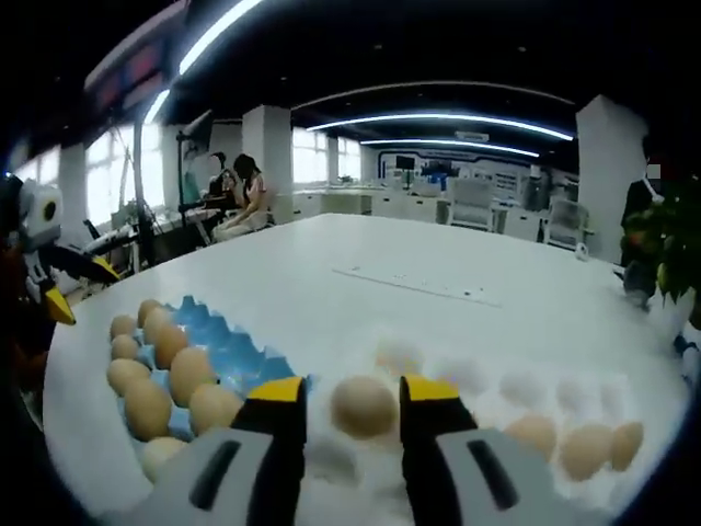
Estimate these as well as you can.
Please compute the straight-line distance between the white tray near <515, 386> and the surface at <428, 112>.
510cm
What's the depth to the surface at <428, 112>?
371cm
What distance separates the white tray near <515, 386> from the camera?
13cm
Which is farther from the spot the photo was taken from, the surface at <255, 328> or the surface at <370, 178>?
The surface at <370, 178>
How far away from the viewer does the surface at <251, 400> sit?
8cm
i need the depth for the surface at <406, 148>
601cm
Say the depth of the surface at <478, 156>.
538cm
